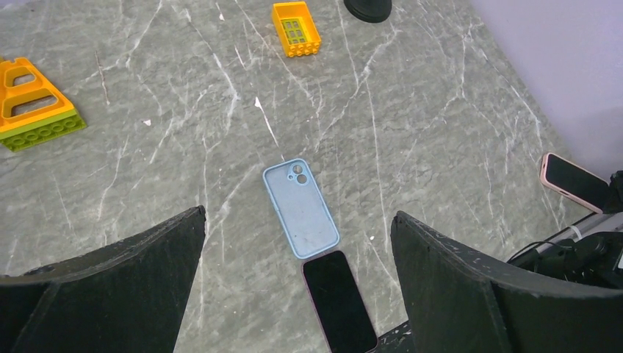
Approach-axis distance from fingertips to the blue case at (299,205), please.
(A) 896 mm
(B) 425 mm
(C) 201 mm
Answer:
C
